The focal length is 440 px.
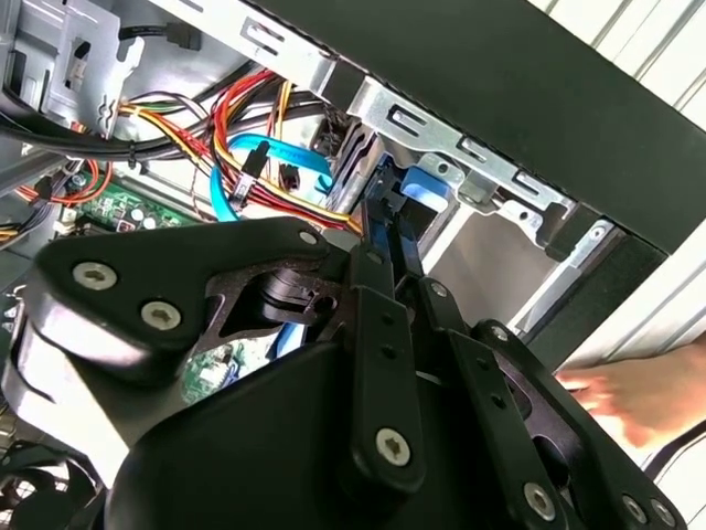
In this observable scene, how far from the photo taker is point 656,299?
37.3 centimetres

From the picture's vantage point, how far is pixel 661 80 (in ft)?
0.950

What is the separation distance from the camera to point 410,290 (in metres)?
0.131

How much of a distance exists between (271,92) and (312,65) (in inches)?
4.16

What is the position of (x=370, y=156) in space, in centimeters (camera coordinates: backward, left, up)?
(-16.8, -0.7, 4.1)

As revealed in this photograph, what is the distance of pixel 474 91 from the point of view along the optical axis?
12.2 cm

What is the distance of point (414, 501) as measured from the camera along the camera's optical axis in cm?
6.5

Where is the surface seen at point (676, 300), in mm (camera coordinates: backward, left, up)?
(-374, -281, -33)

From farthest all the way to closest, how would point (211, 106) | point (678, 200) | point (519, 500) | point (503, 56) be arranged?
point (211, 106) → point (678, 200) → point (503, 56) → point (519, 500)

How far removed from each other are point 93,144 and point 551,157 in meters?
0.223

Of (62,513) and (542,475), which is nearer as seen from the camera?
(542,475)

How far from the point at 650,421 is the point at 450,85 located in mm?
390

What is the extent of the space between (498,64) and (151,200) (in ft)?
0.854

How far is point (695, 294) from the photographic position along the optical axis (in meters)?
0.370

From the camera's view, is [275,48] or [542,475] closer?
[542,475]

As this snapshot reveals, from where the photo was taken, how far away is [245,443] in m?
0.063

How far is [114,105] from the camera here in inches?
8.94

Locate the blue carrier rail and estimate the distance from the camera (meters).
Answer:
[426, 187], 0.149 meters
